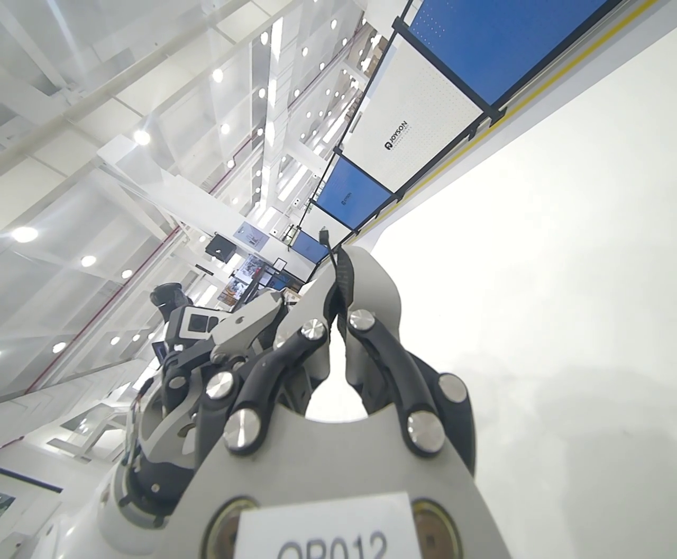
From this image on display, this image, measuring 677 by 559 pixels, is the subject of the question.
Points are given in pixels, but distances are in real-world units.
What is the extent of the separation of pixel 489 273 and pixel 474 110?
194.3 cm

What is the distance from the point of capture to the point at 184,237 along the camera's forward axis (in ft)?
14.591

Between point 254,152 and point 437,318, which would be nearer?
point 437,318

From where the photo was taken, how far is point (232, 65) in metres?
3.649

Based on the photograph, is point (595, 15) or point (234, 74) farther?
point (234, 74)

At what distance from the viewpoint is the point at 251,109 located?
4.456 meters

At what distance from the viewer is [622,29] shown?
43.76 inches

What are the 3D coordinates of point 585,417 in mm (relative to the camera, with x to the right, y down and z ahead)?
(135, 92, 138)

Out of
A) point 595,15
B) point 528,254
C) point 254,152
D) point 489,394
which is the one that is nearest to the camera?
point 489,394

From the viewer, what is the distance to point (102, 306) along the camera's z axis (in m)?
4.196

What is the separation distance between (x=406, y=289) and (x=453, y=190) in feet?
0.700

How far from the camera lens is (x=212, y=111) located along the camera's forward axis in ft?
12.608

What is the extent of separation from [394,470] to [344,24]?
23.671 ft

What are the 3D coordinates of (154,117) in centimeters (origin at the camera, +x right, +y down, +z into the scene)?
(-251.4, -180.5, 294.4)

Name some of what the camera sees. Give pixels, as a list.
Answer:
- zip tie (331,252)

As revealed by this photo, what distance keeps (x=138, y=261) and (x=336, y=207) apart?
156.11 inches

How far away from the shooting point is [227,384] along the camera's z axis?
0.070 metres

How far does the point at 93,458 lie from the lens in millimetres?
3675
